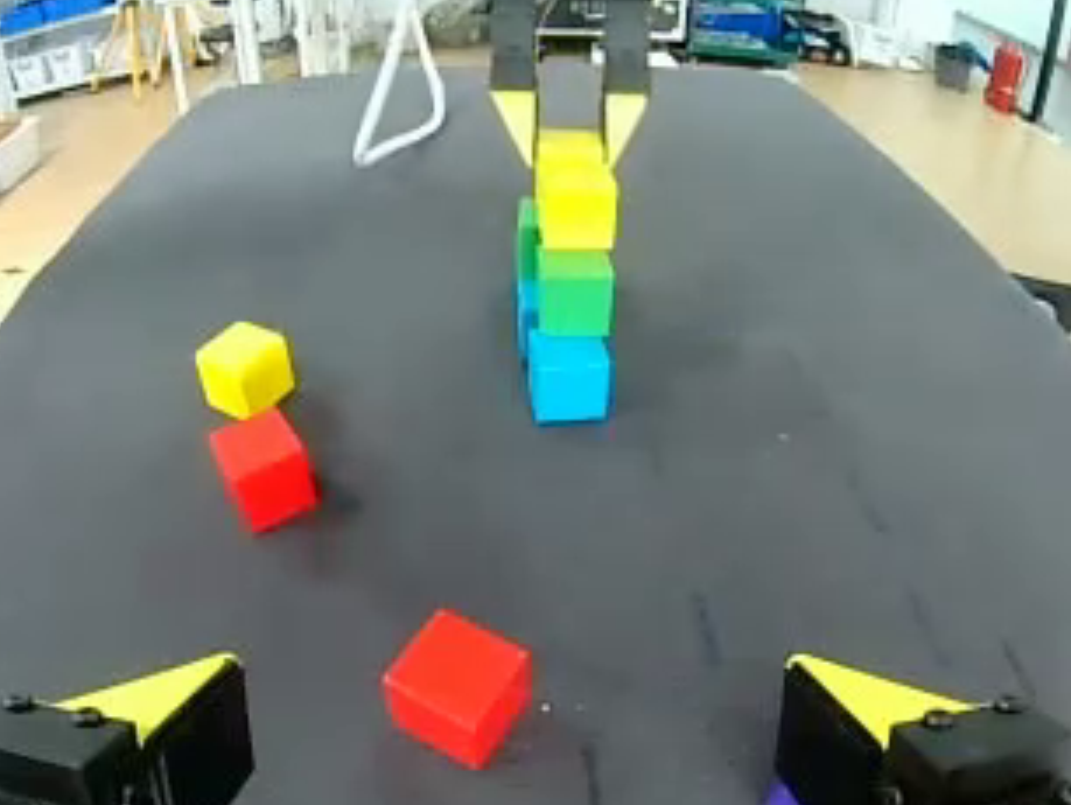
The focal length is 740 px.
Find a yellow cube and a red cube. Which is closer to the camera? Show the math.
Yellow cube: at (250, 362), depth: about 29.9 cm
Red cube: at (257, 453), depth: about 25.5 cm
Compare the depths: 25.5 < 29.9
Answer: red cube
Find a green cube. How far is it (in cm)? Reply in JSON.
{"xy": [575, 278], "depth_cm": 29.4}
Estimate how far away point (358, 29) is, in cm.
384.3
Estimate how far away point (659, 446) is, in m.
0.304
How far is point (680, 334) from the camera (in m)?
0.366
